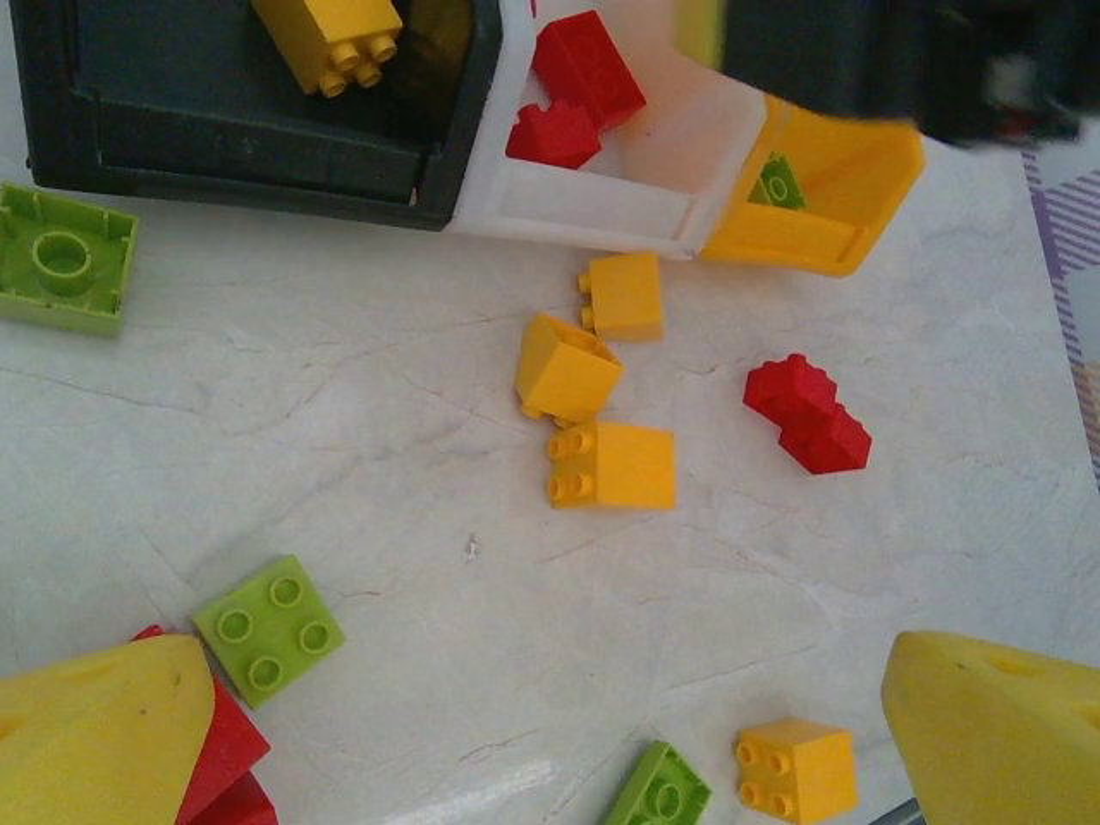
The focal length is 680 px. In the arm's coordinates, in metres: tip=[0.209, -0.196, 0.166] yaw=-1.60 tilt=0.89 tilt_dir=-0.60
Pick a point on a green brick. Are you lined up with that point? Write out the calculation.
Green brick: pixel (662, 791)
Where the gripper would land if lowered straight down: (298, 631)
Offset right in the picture: about 0.150 m
Offset up in the picture: about -0.067 m
Picture right, in the arm's axes = (cos(yaw), sin(yaw)) = (cos(-1.60), sin(-1.60)) = (-0.029, -1.000)
Picture up, in the arm's axes = (-sin(yaw), cos(yaw)) = (1.000, -0.029)
Move = offset right * picture right + offset up * picture up = 0.150 * (-0.029, -1.000) + (-0.067) * (1.000, -0.029) = (-0.071, -0.148) m
Target = tip + move = (0.209, -0.196) + (-0.071, -0.148) = (0.138, -0.344) m
Length of the move = sqrt((-0.071)^2 + (-0.148)^2) = 0.164 m
Lined up (within 0.02 m)? 0.164 >= 0.02, so no
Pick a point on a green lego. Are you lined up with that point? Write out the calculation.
Green lego: pixel (66, 250)
Where the gripper would land if lowered straight down: (298, 631)
Offset right in the picture: about -0.071 m
Offset up in the picture: about 0.104 m
Picture right, in the arm's axes = (cos(yaw), sin(yaw)) = (cos(-1.60), sin(-1.60)) = (-0.029, -1.000)
Picture up, in the arm's axes = (-sin(yaw), cos(yaw)) = (1.000, -0.029)
Move = offset right * picture right + offset up * picture up = -0.071 * (-0.029, -1.000) + 0.104 * (1.000, -0.029) = (0.106, 0.068) m
Target = tip + move = (0.209, -0.196) + (0.106, 0.068) = (0.315, -0.128) m
Length of the move = sqrt(0.106^2 + 0.068^2) = 0.126 m
Lined up (within 0.02 m)? 0.126 >= 0.02, so no
